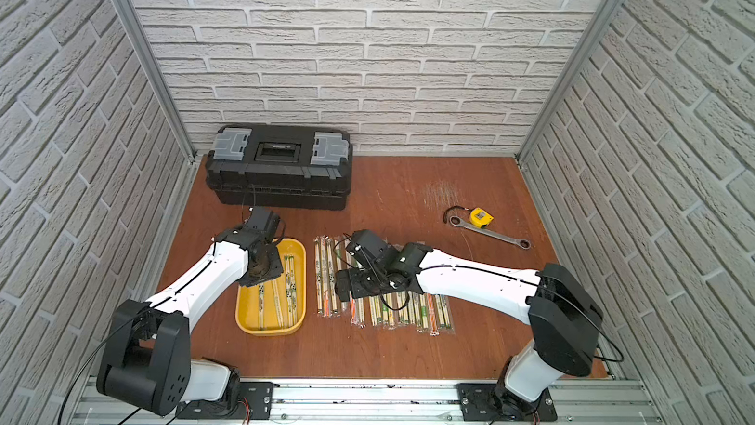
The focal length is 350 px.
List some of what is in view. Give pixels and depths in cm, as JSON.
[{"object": "silver metal wrench", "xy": [457, 221], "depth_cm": 105.3}]
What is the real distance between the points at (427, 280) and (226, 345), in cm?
54.1
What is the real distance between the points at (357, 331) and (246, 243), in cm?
40.7
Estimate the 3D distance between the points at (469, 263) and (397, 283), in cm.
12.7
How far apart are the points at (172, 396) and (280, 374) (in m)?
0.400
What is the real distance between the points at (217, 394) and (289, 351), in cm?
22.6
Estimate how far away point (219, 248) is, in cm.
59.6
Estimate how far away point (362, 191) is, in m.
1.133
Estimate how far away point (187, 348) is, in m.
0.446
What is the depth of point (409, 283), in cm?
60.6
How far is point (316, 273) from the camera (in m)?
0.943
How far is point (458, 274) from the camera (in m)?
0.555
